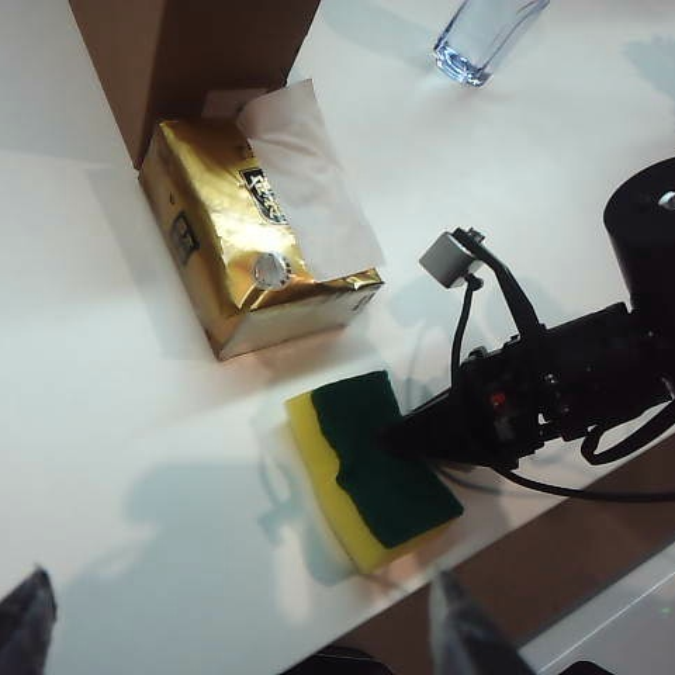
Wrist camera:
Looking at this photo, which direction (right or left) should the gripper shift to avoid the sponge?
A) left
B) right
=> A) left
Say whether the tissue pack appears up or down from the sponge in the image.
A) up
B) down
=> A) up
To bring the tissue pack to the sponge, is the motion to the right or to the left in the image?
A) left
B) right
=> B) right
